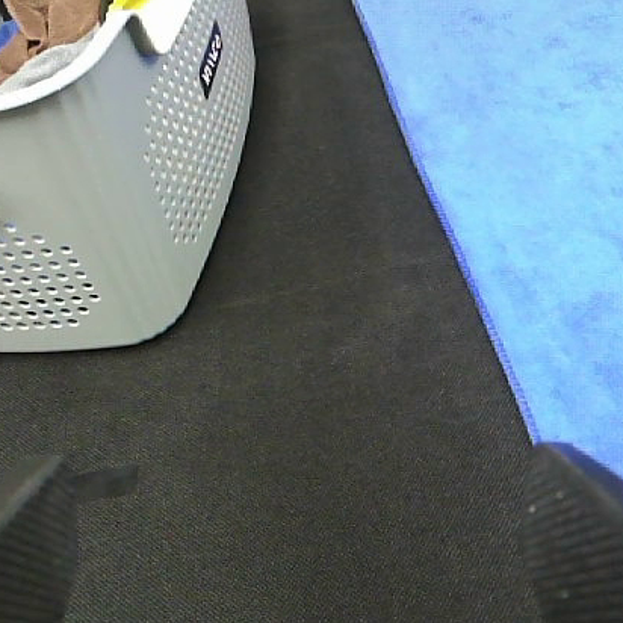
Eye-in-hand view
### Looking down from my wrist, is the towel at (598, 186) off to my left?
no

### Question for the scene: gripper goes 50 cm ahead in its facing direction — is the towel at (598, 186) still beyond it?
no

